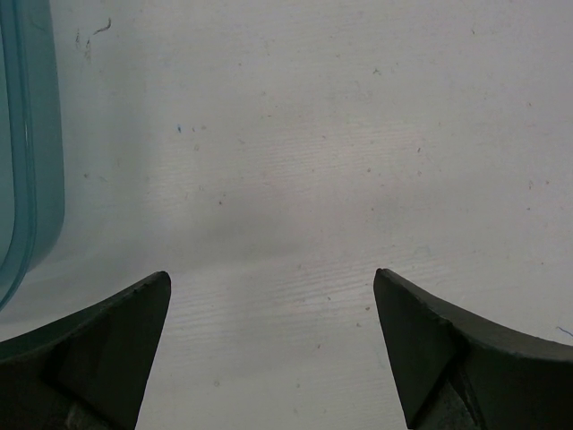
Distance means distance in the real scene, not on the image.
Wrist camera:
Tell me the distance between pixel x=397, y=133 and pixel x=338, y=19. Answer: 99 mm.
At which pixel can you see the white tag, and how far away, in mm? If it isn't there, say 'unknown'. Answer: unknown
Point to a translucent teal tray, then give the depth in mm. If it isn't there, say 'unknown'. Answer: x=27, y=160, 177 mm
